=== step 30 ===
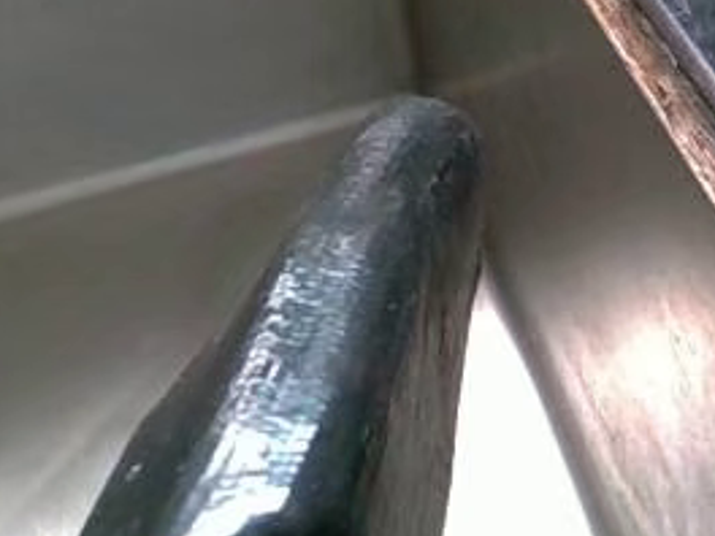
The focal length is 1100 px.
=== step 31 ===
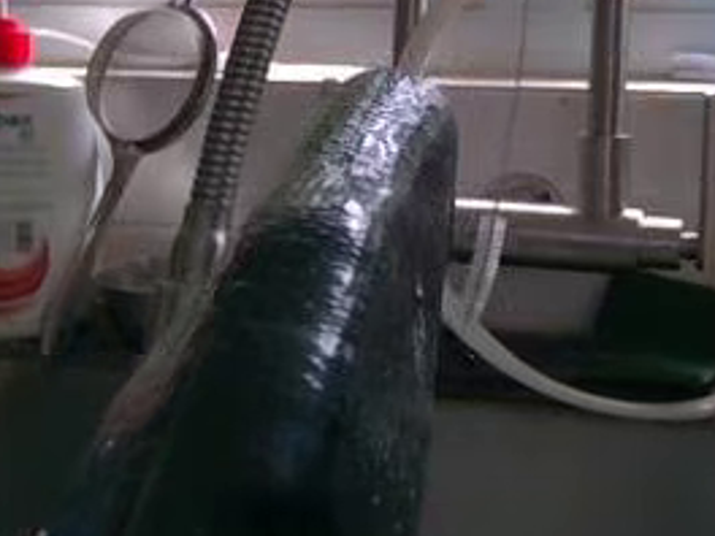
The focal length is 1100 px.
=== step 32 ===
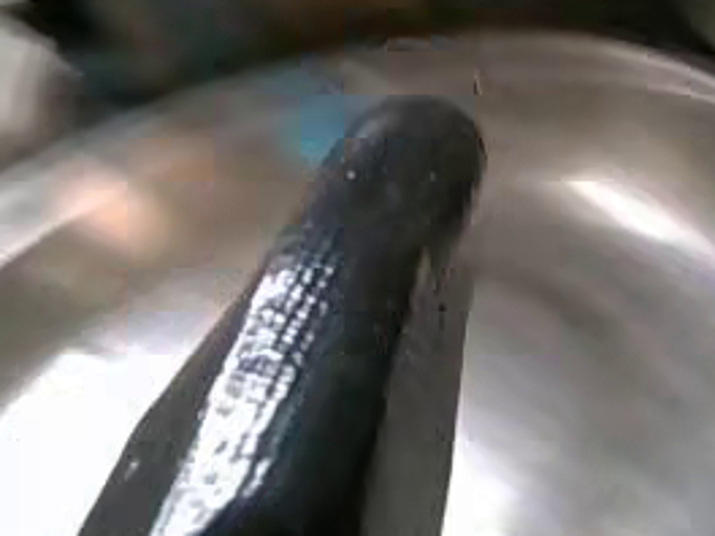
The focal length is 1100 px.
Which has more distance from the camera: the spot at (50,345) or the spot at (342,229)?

Comparing the spot at (342,229) with the spot at (50,345), the object at greater depth is the spot at (50,345).

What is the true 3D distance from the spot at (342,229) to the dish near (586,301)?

Taking depth into account, the spot at (342,229) and the dish near (586,301) are 14.5 cm apart.

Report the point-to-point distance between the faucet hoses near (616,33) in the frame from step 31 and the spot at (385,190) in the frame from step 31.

The estimated distance from the spot at (385,190) in the frame from step 31 to the faucet hoses near (616,33) in the frame from step 31 is 40.6 cm.

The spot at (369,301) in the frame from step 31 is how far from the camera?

The distance between the lens and the spot at (369,301) in the frame from step 31 is 6.7 cm.

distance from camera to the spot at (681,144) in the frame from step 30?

The range from the camera to the spot at (681,144) in the frame from step 30 is 15.8 cm.

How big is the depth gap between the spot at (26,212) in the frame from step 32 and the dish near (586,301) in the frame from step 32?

Taking the dish near (586,301) in the frame from step 32 as the reference, the spot at (26,212) in the frame from step 32 is farther away by 4.1 cm.

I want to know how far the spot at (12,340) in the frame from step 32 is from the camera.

The distance between the camera and the spot at (12,340) in the frame from step 32 comes out to 23.9 cm.

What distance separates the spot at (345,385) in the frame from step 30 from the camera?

Measured from the camera, the spot at (345,385) in the frame from step 30 is 6.5 cm away.

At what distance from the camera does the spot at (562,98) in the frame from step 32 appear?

From the look of it, the spot at (562,98) in the frame from step 32 is 23.0 cm from the camera.

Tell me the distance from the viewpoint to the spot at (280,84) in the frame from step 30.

Looking through the camera, the spot at (280,84) in the frame from step 30 is about 47.7 cm away.

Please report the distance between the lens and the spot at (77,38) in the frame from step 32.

The range from the camera to the spot at (77,38) in the frame from step 32 is 40.4 cm.

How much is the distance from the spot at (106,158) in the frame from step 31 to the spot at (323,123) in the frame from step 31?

distance from the spot at (106,158) in the frame from step 31 to the spot at (323,123) in the frame from step 31 is roughly 51.1 cm

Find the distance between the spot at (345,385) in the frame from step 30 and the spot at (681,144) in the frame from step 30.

The estimated distance from the spot at (681,144) in the frame from step 30 to the spot at (345,385) in the frame from step 30 is 10.8 cm.

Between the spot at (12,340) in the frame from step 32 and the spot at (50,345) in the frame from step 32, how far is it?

The distance of the spot at (50,345) in the frame from step 32 from the spot at (12,340) in the frame from step 32 is about 0.7 cm.

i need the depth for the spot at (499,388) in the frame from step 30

The camera sees the spot at (499,388) in the frame from step 30 at a depth of 39.0 cm.

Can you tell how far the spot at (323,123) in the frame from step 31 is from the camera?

The spot at (323,123) in the frame from step 31 appears at a camera distance of 8.7 cm.

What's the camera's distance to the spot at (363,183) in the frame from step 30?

From where the picture was taken, the spot at (363,183) in the frame from step 30 is about 8.4 cm away.

